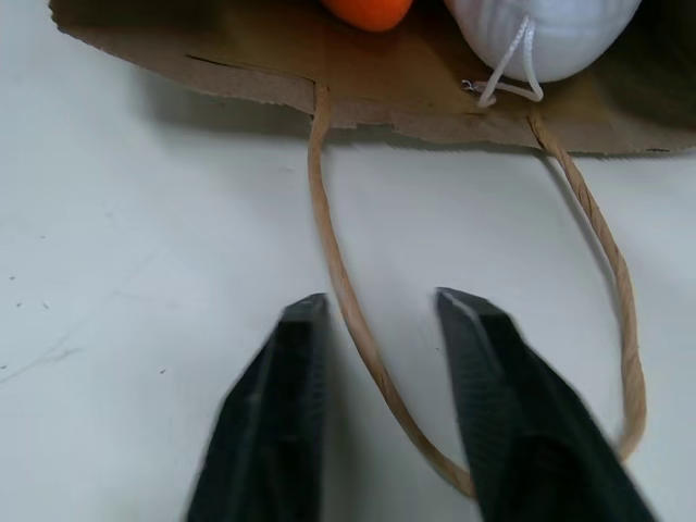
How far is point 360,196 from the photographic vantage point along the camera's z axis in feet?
0.393

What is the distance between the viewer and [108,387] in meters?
0.093

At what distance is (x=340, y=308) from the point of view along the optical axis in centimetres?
10.2

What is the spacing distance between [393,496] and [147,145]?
0.109 m

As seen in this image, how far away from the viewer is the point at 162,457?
8.7 cm

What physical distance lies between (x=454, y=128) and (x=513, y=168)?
0.024 m

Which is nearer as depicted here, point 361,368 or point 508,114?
point 361,368

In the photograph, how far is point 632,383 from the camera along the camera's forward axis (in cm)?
10.4

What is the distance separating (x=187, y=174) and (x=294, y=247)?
37 millimetres

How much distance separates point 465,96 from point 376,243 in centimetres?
6.0

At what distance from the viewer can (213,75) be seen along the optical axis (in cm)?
10.7

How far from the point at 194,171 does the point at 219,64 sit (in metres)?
0.029

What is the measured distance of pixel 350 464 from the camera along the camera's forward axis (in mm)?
87

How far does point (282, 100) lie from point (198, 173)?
30 millimetres

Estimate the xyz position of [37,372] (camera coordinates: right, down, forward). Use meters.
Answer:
(-0.067, 0.025, 0.093)

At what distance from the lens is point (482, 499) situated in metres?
0.073

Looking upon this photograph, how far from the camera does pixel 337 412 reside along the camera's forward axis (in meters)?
0.091

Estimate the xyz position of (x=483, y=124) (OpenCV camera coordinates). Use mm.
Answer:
(44, -43, 134)

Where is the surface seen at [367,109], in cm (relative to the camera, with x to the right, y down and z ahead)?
(0.7, -4.3, 12.2)
